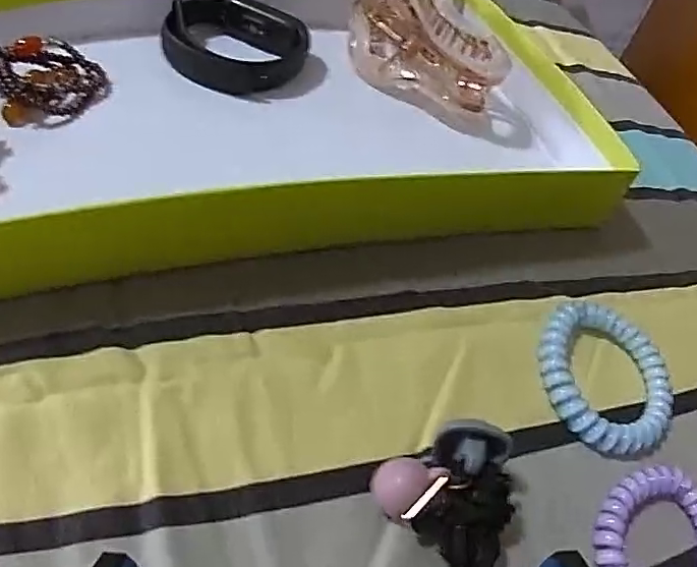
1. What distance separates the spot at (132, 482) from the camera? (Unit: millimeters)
140 mm from the camera.
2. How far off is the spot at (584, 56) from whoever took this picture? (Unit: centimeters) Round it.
Looks like 36 cm.
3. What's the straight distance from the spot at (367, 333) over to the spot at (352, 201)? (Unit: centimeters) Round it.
Best guess: 4 cm.
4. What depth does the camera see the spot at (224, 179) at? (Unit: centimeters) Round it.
Depth: 21 cm.
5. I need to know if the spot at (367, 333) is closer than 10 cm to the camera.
No.
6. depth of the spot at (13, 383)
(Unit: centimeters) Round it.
15 cm, roughly.
